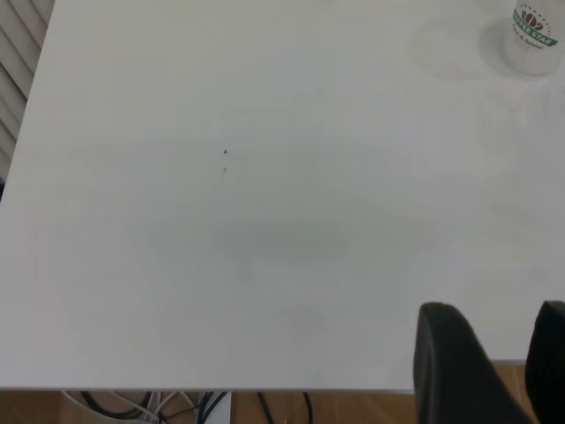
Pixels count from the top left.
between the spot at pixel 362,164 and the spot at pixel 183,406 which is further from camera The spot at pixel 183,406
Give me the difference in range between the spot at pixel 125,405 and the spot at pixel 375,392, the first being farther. 71.5 centimetres
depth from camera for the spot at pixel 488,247 50.9 centimetres
